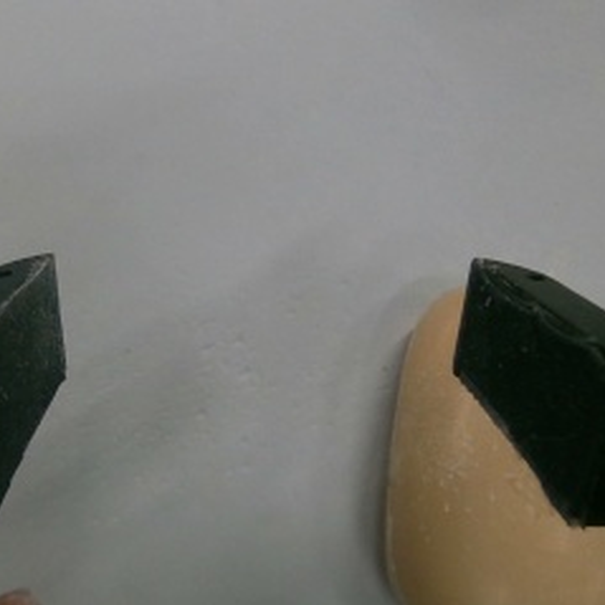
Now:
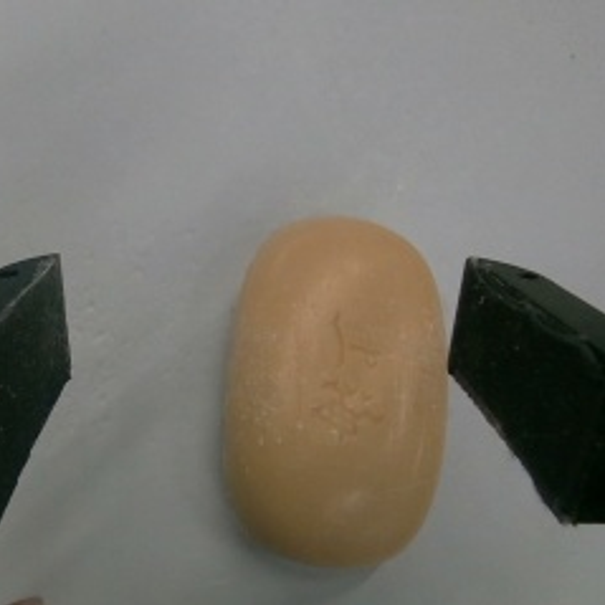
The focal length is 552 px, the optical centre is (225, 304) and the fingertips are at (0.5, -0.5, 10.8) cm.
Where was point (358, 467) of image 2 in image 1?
[563, 554]
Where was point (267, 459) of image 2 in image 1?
[453, 529]
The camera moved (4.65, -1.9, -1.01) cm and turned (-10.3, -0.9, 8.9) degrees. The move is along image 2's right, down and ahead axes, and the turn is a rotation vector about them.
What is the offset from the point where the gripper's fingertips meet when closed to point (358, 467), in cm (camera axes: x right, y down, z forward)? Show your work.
Same point in image 1: (563, 554)
Lens distortion: small
With the camera's turn undone = (563, 554) rotated by (10.3, 0.9, -8.9) degrees = (582, 392)
Parallax in x = 582 - 358 = 224 px
Pixels from centre = 582 - 225 = 357 px
Depth = (focal length · move right - pixels from centre · move ahead) / parallax = (552 · 4.65 - 357 · (-1.01)) / 224 = (2566.8 - (-360.57)) / 224 = 2927.37 / 224 = 13.1 cm
Right of the camera = (x - centre x) · depth / focal length = (358 - 225) · 13.1 / 552 = 3.2 cm
Down from the camera = (y - centre y) · depth / focal length = (467 - 304) · 13.1 / 552 = 3.9 cm
From the fingertips = (right, down, depth) - fingertips = (3.2, 3.9, 13.1) - (0.5, -0.5, 10.8) = (2.7, 4.4, 2.3) cm
If I closed now, would that point be between the fingertips? no
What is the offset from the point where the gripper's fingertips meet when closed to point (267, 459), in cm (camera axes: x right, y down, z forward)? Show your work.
Same point in image 1: (453, 529)
Lens distortion: small
With the camera's turn undone = (453, 529) rotated by (10.3, 0.9, -8.9) degrees = (475, 385)
Parallax in x = 475 - 267 = 208 px
Pixels from centre = 475 - 225 = 250 px
Depth = (focal length · move right - pixels from centre · move ahead) / parallax = (552 · 4.65 - 250 · (-1.01)) / 208 = (2566.8 - (-252.5)) / 208 = 2819.3 / 208 = 13.6 cm
Right of the camera = (x - centre x) · depth / focal length = (267 - 225) · 13.6 / 552 = 1.0 cm
Down from the camera = (y - centre y) · depth / focal length = (459 - 304) · 13.6 / 552 = 3.8 cm
From the fingertips = (right, down, depth) - fingertips = (1.0, 3.8, 13.6) - (0.5, -0.5, 10.8) = (0.5, 4.3, 2.8) cm
If I closed now, would that point be between the fingertips? no
